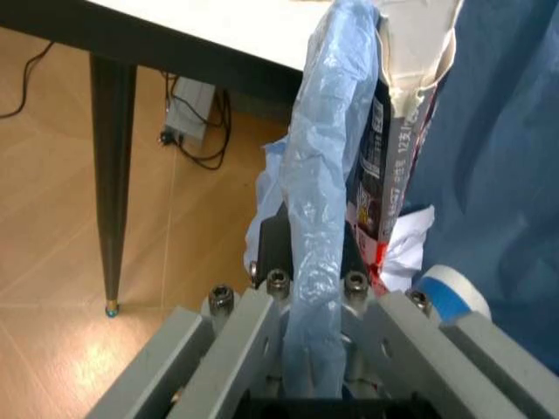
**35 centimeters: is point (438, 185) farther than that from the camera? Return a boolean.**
False

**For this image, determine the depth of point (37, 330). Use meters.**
Depth: 0.704 meters.

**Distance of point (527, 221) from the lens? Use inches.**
Depth: 7.6 inches.

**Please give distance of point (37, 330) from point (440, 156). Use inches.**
My estimate is 35.9 inches.

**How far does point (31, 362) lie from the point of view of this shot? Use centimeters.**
Point (31, 362) sits about 68.1 centimeters away.

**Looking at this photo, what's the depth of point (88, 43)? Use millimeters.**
Around 207 millimeters.

